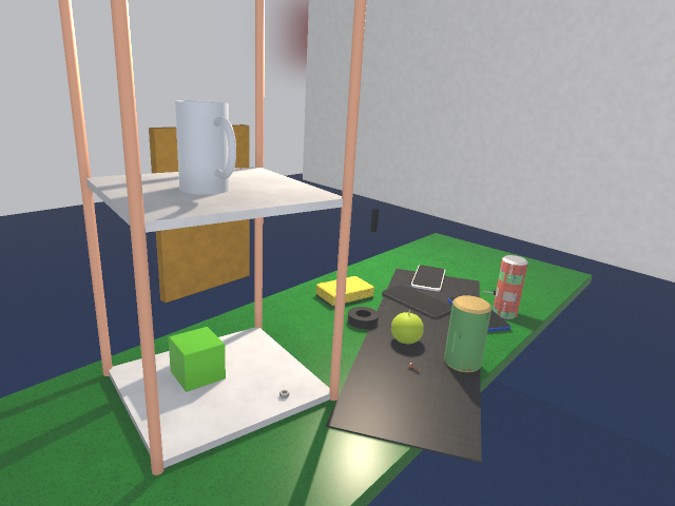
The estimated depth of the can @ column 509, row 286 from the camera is 40.9 inches.
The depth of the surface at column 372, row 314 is 39.4 inches.
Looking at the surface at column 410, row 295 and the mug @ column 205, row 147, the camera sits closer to the mug @ column 205, row 147.
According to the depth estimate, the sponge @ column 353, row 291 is 42.7 inches from the camera.
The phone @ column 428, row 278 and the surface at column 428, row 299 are 5.1 inches apart.
